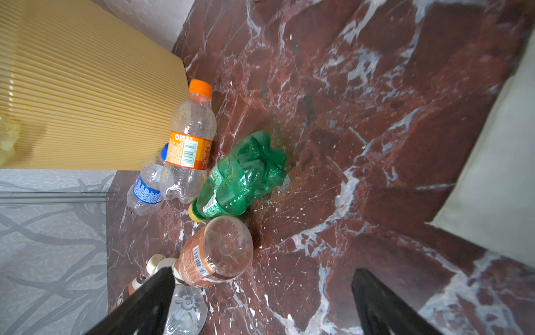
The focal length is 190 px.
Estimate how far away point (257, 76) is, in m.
0.239
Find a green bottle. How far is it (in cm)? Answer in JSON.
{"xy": [248, 173], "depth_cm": 16.5}
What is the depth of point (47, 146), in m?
0.246
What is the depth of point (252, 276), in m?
0.216
